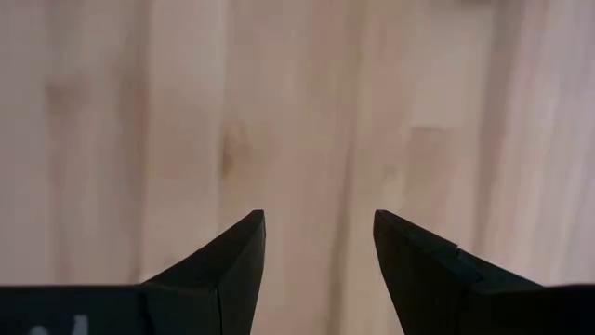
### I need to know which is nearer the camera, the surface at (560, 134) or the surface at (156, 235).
It looks like the surface at (156, 235) is nearer.

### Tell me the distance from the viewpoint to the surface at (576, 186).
The camera is 0.295 m from the surface at (576, 186).

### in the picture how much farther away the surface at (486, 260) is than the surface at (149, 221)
By about 0.090 m.

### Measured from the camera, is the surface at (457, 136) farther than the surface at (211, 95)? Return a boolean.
True

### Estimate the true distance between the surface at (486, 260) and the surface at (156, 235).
Somewhere around 0.281 m.

